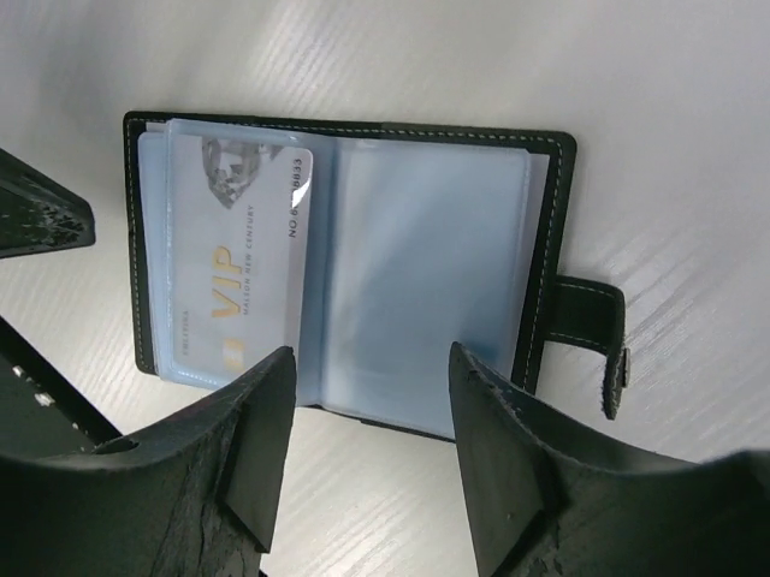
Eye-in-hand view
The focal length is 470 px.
> quick one: does the pale VIP credit card at 241,271 move right or left to get to the open card holder at 548,216?
right
> Does a forward translation of 80 mm carry the gripper's fingertips past the point level with the pale VIP credit card at 241,271?
yes
> Quick check: if the gripper pushes 44 mm straight ahead, do the fingertips go beyond the open card holder at 548,216?
yes
